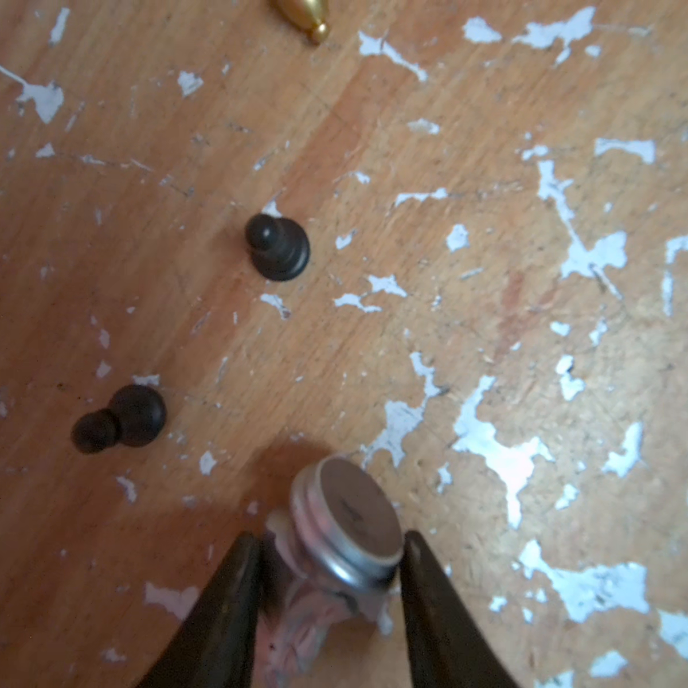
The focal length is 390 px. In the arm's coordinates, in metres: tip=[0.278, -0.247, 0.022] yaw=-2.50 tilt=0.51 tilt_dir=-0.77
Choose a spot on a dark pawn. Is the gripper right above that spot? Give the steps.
Dark pawn: at (278, 242)
Where the gripper would land: (329, 550)
Offset right in the picture: about -0.010 m
Offset up in the picture: about 0.069 m
Picture right, in the arm's axes = (cos(yaw), sin(yaw)) = (cos(-2.50), sin(-2.50)) = (-0.801, -0.598)
Picture up, in the arm's axes = (-sin(yaw), cos(yaw)) = (0.598, -0.801)
Move = offset right * picture right + offset up * picture up = -0.010 * (-0.801, -0.598) + 0.069 * (0.598, -0.801) = (0.049, -0.049) m
Goal = tip + move = (0.278, -0.247) + (0.049, -0.049) = (0.327, -0.296) m
Length of the move = sqrt(0.049^2 + (-0.049)^2) = 0.069 m
Lined up (within 0.02 m)? 0.069 >= 0.02, so no
